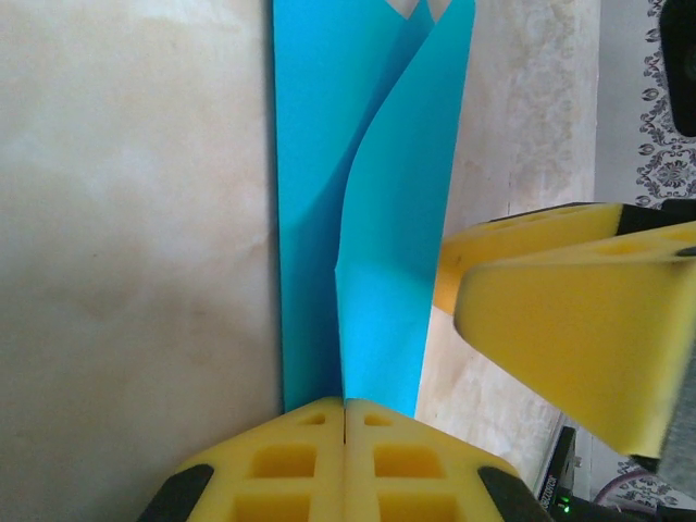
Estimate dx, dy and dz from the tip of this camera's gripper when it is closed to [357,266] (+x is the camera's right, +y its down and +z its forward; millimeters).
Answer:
(3, -34, 3)

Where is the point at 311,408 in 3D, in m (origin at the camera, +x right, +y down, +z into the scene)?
(-0.006, 0.028, 0.084)

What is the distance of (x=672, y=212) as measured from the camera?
126mm

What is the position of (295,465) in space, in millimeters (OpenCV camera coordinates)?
(-8, 35, 73)

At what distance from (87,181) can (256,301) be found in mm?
36

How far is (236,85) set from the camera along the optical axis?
0.247 feet

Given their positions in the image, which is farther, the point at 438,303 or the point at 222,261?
the point at 438,303

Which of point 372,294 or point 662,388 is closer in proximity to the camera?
point 662,388

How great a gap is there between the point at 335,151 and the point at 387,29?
0.121ft

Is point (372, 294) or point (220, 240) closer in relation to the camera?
point (220, 240)

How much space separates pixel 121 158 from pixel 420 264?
0.076 m

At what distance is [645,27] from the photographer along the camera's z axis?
0.454 meters

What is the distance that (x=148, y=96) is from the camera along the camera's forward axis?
0.063 meters

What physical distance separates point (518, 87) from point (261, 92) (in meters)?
0.176

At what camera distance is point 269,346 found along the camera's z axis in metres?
0.086

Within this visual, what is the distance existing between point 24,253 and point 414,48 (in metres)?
0.103

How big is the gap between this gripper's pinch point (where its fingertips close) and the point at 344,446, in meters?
0.024

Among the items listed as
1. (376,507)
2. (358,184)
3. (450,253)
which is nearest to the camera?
(376,507)

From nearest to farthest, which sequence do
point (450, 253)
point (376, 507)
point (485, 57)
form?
point (376, 507), point (450, 253), point (485, 57)

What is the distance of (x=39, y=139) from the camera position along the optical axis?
5.2 cm

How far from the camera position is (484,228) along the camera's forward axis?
0.134m

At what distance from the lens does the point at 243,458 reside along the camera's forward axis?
0.067 metres

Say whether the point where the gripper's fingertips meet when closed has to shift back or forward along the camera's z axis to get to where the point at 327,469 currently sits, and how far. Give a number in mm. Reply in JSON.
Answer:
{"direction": "back", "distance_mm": 30}

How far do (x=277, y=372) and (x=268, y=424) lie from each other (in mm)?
13

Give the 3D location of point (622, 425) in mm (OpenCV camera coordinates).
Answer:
(45, 26, 68)

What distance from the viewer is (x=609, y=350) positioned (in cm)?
6.9

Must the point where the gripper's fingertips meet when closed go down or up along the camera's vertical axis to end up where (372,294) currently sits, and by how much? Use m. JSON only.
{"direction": "up", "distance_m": 0.027}
